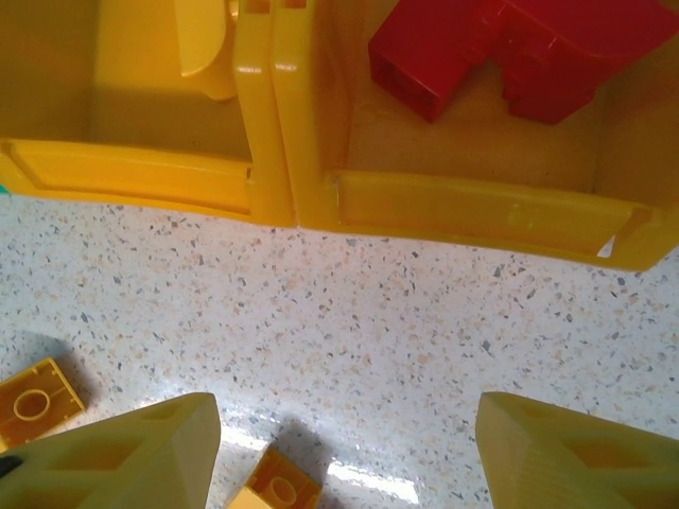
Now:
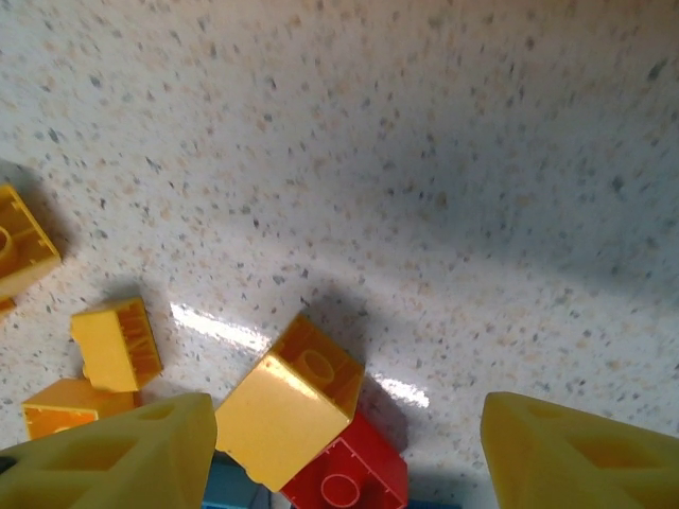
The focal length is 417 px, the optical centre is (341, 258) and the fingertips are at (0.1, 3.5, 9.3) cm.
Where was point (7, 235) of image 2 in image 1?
[47, 397]
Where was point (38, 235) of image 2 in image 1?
[70, 394]
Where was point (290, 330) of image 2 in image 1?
[261, 464]
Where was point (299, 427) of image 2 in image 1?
out of view
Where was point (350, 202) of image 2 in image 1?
[302, 362]
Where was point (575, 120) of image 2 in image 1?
[451, 303]
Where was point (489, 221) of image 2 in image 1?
[402, 373]
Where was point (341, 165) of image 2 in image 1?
[294, 337]
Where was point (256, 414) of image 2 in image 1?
out of view
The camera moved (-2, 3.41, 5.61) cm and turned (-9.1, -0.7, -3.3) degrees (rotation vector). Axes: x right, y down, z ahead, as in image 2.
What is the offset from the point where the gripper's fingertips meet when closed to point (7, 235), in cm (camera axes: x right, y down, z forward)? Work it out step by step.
Same point in image 1: (47, 397)
Lens distortion: small
With the camera's turn undone = (47, 397) rotated by (9.1, 0.7, 3.3) degrees = (59, 310)
Shift in y = 310 − 235 = 75 px
Pixels from centre = 310 − 258 = 52 px
Depth = (focal length × move down − pixels from centre × move ahead) / shift = (417 × 3.41 − 52 × 5.61) / 75 = (1421.97 − 291.72) / 75 = 1130.25 / 75 = 15.1 cm
Right of the camera = (x − centre x) × depth / focal length = (7 − 341) × 15.1 / 417 = -12.1 cm
Down from the camera = (y − centre y) × depth / focal length = (235 − 258) × 15.1 / 417 = -0.8 cm
Offset = (right, down, depth) − fingertips = (-12.1, -0.8, 15.1) − (0.1, 3.5, 9.3) = (-12.2, -4.3, 5.8) cm
Between the fingers? no
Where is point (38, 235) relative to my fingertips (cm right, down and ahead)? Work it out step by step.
Same point in image 1: (70, 394)
Lens distortion: small
With the camera's turn undone = (70, 394) rotated by (9.1, 0.7, 3.3) degrees = (81, 308)
Shift in y = 308 − 235 = 73 px
Pixels from centre = 308 − 258 = 50 px
Depth = (focal length × move down − pixels from centre × move ahead) / shift = (417 × 3.41 − 50 × 5.61) / 73 = (1421.97 − 280.5) / 73 = 1141.47 / 73 = 15.6 cm
Right of the camera ≈ -11.5 cm
Down from the camera ≈ -0.9 cm
Offset = (right, down, depth) − fingertips = (-11.5, -0.9, 15.6) − (0.1, 3.5, 9.3) = (-11.6, -4.4, 6.3) cm
Between the fingers? no
